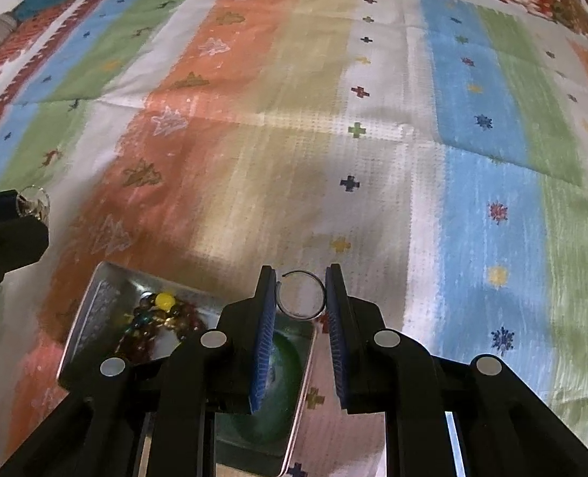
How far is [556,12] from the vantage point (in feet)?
1.40

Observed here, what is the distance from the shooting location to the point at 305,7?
1.292ft

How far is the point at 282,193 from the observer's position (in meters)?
0.28

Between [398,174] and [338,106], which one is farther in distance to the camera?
[338,106]

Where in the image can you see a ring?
[302, 294]

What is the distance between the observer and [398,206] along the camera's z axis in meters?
0.26

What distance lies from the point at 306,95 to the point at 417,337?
25.1 cm

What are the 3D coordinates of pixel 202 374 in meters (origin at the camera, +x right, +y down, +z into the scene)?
(-0.021, 0.032, 0.070)

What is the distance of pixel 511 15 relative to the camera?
417 millimetres

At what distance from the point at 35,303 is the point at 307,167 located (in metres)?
0.28

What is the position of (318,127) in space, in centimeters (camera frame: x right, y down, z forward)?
(2.3, -10.4, 29.9)

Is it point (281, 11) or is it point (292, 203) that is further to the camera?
point (281, 11)

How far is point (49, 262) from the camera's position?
0.24 m

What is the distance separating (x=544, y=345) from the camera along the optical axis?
0.686 feet

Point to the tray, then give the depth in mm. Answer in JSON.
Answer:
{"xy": [91, 320], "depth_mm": 179}

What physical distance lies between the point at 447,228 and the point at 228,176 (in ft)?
0.63

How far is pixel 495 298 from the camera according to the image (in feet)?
0.76

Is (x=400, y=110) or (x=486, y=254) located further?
(x=400, y=110)

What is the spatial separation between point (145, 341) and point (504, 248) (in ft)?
0.98
